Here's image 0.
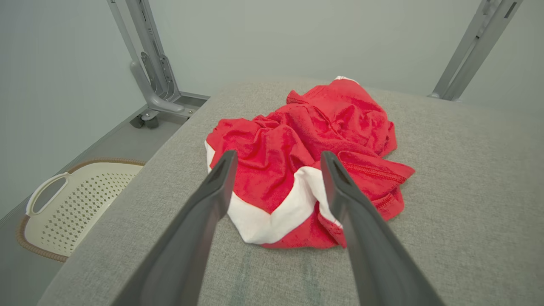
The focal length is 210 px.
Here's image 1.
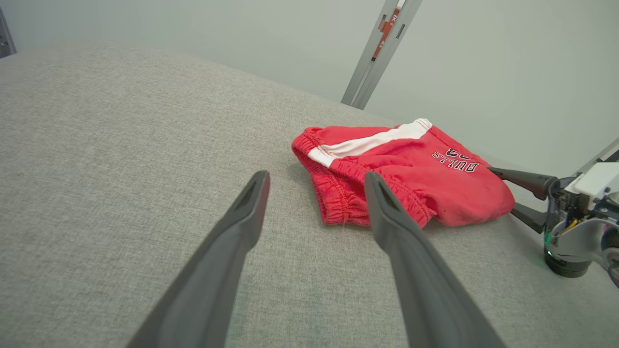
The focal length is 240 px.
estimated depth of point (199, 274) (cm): 6.1
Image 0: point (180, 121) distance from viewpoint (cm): 89.6
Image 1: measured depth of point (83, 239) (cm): 13.6
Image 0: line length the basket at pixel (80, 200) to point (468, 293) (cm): 80.2
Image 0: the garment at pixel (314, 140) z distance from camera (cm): 20.6
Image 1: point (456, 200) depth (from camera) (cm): 20.2
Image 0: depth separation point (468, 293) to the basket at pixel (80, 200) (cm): 40.5
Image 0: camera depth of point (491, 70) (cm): 54.3
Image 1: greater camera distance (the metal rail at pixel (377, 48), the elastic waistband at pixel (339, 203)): metal rail
